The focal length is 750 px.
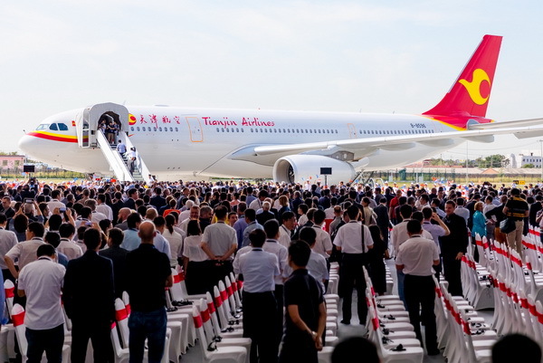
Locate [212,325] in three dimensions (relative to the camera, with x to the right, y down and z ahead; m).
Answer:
(-0.61, 1.47, 7.65)

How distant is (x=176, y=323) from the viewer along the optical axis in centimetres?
775

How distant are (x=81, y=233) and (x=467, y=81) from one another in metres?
31.2

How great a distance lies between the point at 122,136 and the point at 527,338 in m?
24.1

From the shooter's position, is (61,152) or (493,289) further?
(61,152)

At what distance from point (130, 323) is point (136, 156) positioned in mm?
18835

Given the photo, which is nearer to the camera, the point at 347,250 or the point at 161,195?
the point at 347,250

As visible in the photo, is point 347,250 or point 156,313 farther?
point 347,250

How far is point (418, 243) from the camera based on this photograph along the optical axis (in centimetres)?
805

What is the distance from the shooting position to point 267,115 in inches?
1197

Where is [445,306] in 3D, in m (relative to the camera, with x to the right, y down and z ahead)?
(1.84, 1.32, 7.91)

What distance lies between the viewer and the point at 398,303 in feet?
30.0

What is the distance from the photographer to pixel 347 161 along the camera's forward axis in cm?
3109

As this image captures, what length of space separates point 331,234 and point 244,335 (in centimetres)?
417

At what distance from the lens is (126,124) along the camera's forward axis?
25875 mm

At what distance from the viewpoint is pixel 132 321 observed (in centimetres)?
632

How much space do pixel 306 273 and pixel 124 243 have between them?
3.66 m

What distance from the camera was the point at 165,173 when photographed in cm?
2841

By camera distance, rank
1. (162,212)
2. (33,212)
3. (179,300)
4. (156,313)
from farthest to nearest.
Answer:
1. (162,212)
2. (33,212)
3. (179,300)
4. (156,313)

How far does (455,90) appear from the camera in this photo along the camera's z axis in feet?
120

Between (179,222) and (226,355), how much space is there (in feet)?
18.4

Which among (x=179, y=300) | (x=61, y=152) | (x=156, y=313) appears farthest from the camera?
(x=61, y=152)

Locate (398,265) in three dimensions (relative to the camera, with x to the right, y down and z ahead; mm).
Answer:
(1388, 918, 8172)
